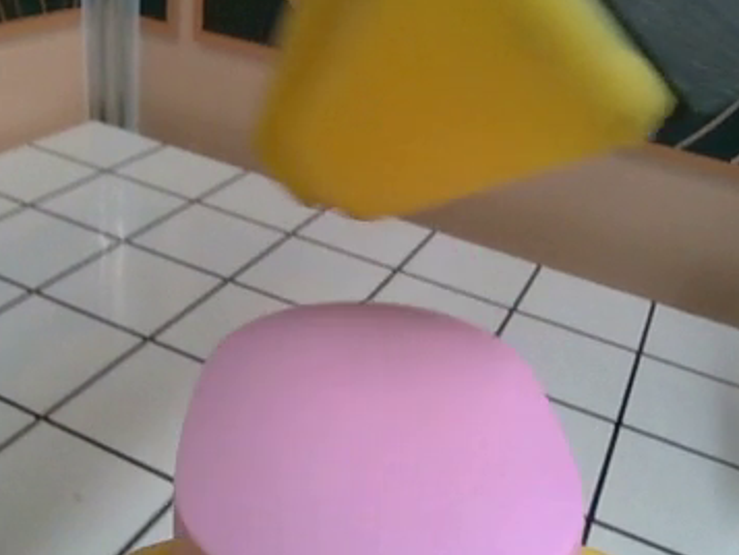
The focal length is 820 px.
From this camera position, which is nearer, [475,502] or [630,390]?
[475,502]

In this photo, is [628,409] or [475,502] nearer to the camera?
[475,502]

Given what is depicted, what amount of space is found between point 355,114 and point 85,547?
0.358 metres

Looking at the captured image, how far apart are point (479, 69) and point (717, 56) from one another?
0.90 inches

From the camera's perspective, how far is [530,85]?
8.2 cm

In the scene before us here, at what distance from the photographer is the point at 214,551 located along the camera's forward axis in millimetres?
65

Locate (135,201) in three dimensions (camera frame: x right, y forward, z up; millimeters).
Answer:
(-207, 722, 67)

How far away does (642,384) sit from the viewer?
586 mm

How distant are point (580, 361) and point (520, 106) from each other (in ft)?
1.770

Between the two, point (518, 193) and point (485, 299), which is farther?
point (518, 193)

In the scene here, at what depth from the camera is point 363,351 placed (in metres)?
0.087

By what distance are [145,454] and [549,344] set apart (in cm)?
31.0

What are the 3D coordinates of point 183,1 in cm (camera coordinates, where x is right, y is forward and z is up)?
(-19.1, 84.0, 28.3)

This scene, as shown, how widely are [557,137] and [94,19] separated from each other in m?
0.866

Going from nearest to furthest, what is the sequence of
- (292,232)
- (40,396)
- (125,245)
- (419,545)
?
(419,545)
(40,396)
(125,245)
(292,232)

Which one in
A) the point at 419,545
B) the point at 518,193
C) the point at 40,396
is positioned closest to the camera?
the point at 419,545

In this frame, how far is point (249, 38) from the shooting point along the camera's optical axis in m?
0.829

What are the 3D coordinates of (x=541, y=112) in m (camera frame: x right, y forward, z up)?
(0.017, 0.083, 0.016)

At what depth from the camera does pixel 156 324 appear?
1.845 feet

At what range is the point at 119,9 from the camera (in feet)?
2.796

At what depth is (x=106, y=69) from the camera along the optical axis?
0.879 meters

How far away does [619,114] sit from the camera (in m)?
0.081

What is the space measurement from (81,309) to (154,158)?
0.938 ft
